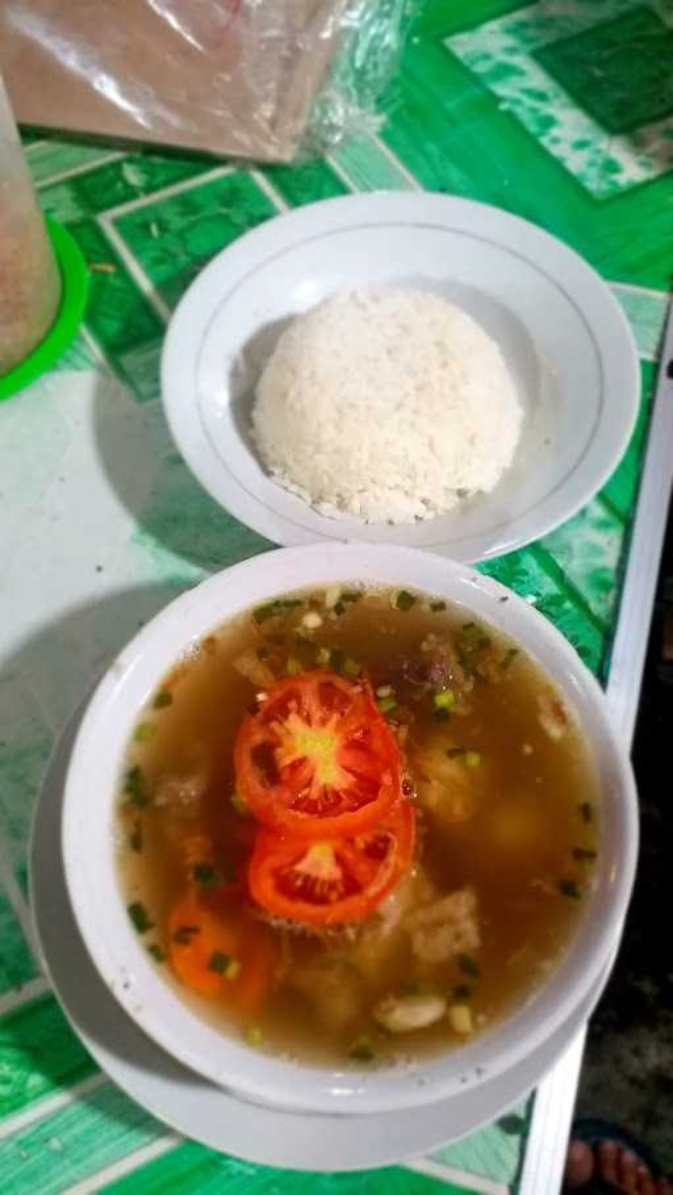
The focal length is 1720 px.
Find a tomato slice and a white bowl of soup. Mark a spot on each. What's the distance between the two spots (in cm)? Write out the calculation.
Tomato slice: at (331, 871), depth ≈ 48.1 cm
White bowl of soup: at (347, 829), depth ≈ 48.4 cm
Offset across the image ≈ 1.2 cm
Depth offset = 48.4 - 48.1 = 0.3 cm
Distance = sqrt(offset across the image^2 + depth offset^2) = sqrt(1.2^2 + 0.3^2) = 1.2 cm
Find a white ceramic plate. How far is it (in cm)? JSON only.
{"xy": [208, 1098], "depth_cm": 47.2}
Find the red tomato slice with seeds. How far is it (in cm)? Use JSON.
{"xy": [317, 758], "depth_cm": 49.2}
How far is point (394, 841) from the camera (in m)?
0.49
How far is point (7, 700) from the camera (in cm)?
57.1
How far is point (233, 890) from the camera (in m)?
0.49
